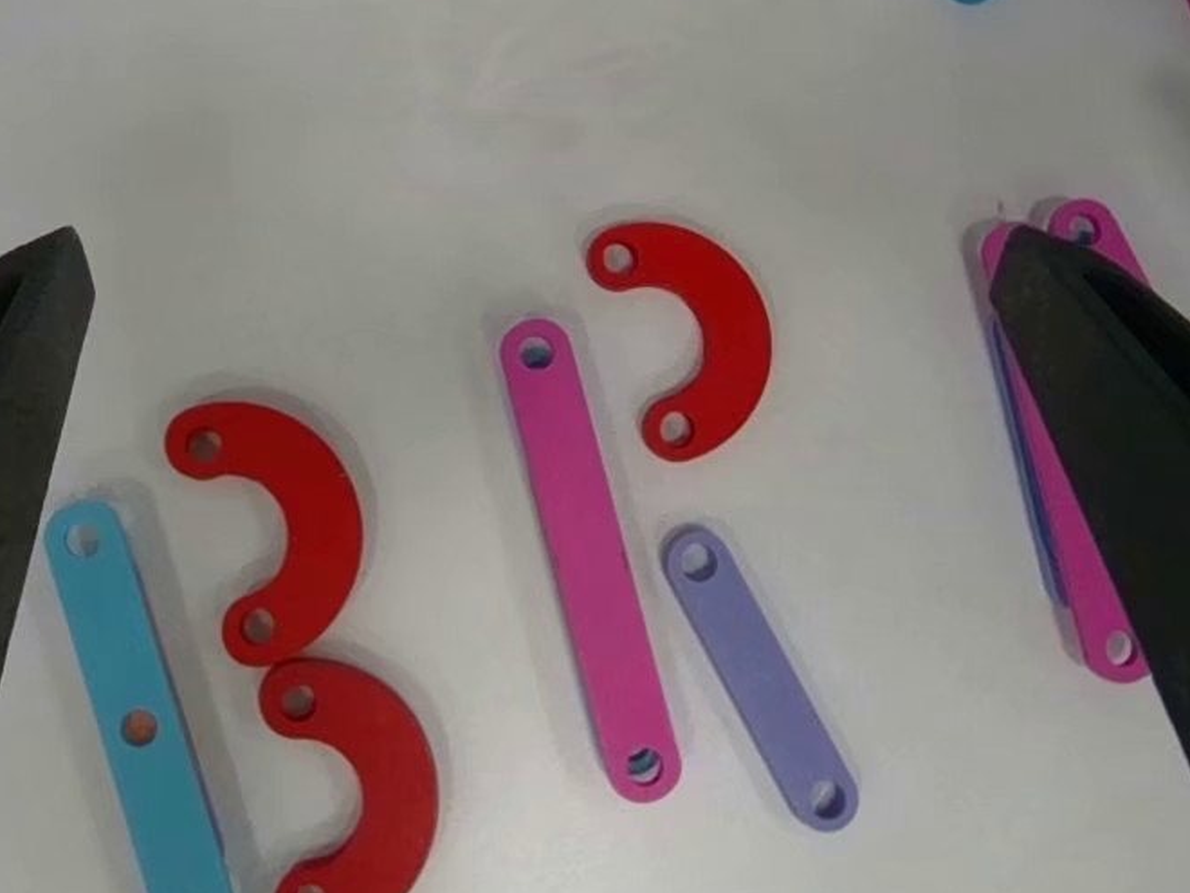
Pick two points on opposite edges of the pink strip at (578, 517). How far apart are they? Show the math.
Physical size ≈ 13.2 cm
Edge pixels: (528, 320), (651, 799)
Apparent size = √((651 - 528)² + (799 - 320)²) = 495 px
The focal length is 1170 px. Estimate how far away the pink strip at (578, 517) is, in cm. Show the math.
Depth = focal length · physical size / apparent size = 1170 · 13.2 / 495 = 31.2 cm
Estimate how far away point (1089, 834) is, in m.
0.318
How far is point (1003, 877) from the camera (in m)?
0.315
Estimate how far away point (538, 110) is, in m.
0.342
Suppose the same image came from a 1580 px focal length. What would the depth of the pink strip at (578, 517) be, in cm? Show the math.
Depth = focal length · physical size / apparent size = 1580 · 13.2 / 495 = 42.1 cm
